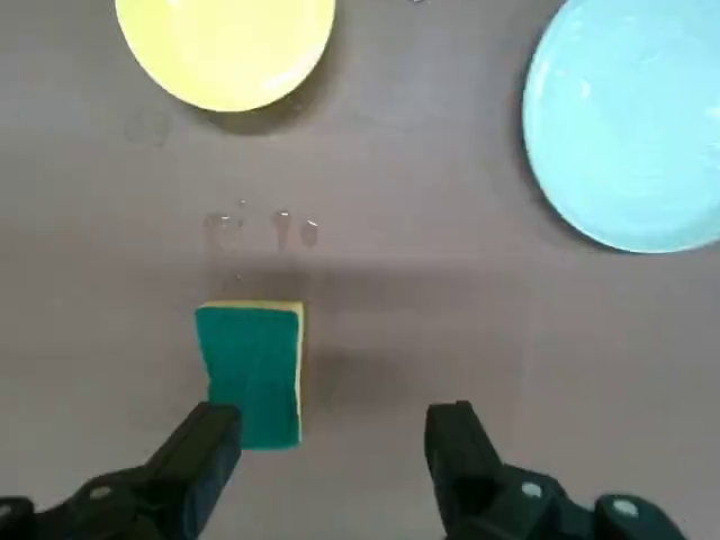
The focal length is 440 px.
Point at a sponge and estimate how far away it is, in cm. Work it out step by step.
Location: (251, 340)
Opposite edges: (249, 302), (249, 448)
Size in the image = 448 - 302 = 146 px
Real size ≈ 10.2 cm
Depth = focal length · real size / size in the image = 440 · 10.2 / 146 = 30.7 cm
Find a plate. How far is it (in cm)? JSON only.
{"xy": [621, 100], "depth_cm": 28.0}
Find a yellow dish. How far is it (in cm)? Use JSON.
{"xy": [223, 55], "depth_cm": 27.1}
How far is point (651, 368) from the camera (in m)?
0.318
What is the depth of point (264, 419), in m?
0.294
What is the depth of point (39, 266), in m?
0.306
